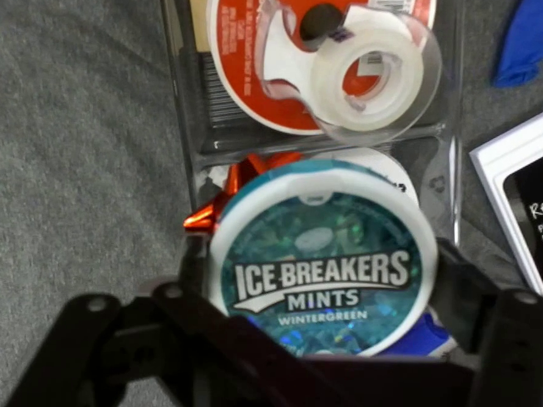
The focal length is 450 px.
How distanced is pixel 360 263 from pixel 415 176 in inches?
4.91

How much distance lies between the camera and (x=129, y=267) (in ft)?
0.910

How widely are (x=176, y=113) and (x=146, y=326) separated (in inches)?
6.56

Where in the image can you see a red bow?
(233,185)

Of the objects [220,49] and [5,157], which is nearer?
[220,49]

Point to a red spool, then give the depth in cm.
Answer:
(233, 66), 19.9 cm

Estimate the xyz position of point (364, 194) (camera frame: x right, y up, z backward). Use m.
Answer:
(0.029, 0.003, -0.145)

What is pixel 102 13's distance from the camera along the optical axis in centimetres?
23.4

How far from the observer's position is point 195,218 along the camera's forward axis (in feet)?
0.650

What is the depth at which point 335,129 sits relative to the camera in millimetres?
205

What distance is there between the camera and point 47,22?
0.763ft

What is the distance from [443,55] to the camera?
26.1cm

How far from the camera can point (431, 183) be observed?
0.265m

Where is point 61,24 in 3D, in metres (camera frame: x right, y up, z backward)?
(-0.112, 0.096, -0.234)

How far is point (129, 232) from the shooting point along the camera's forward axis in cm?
27.1

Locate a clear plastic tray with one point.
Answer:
(434, 170)

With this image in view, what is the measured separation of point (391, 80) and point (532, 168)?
127mm

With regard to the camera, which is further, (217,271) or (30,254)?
(30,254)

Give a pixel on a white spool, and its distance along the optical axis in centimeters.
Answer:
[393, 163], 24.6 centimeters

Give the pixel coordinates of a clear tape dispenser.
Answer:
(405, 84)

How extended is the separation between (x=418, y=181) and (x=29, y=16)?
0.761 ft

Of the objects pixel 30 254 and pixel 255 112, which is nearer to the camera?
pixel 255 112
